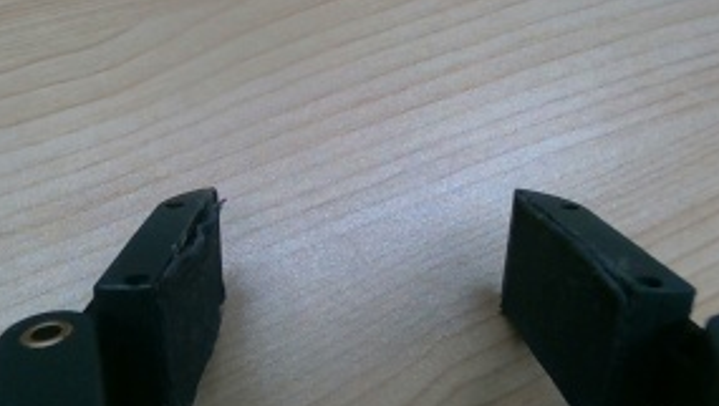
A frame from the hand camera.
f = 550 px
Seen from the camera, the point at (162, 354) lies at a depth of 6.7 cm.
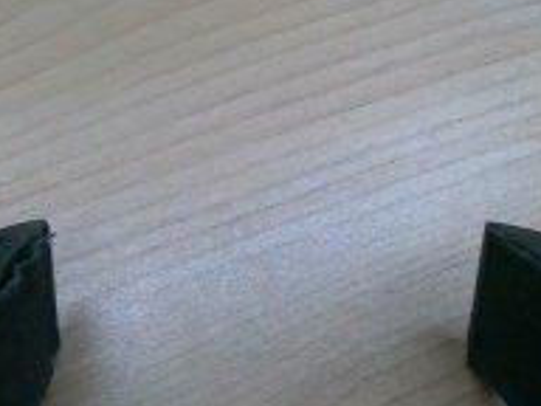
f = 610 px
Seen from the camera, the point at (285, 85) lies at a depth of 13.6 cm.
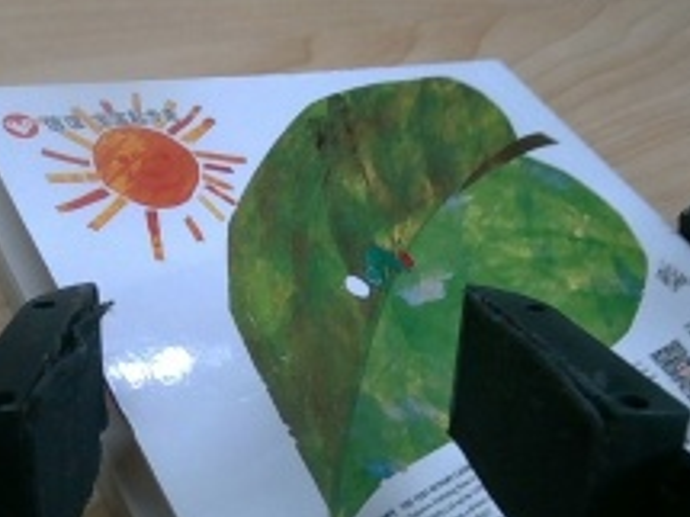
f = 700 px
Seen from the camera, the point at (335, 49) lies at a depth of 24.3 cm.
